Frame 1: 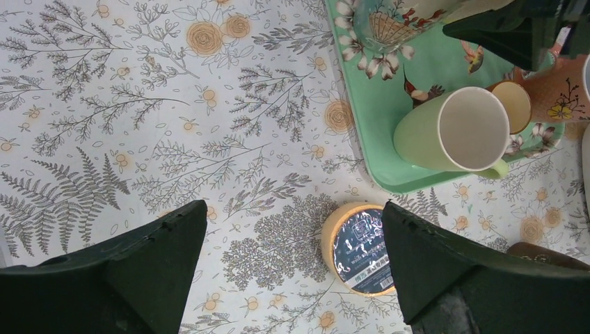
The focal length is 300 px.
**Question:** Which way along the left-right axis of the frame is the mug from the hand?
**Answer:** right

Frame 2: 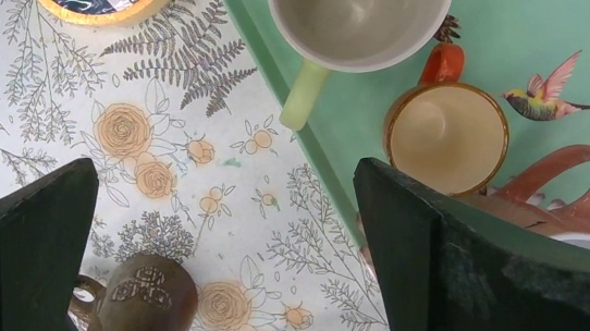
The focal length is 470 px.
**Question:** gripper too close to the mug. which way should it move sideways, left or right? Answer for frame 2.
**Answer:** left

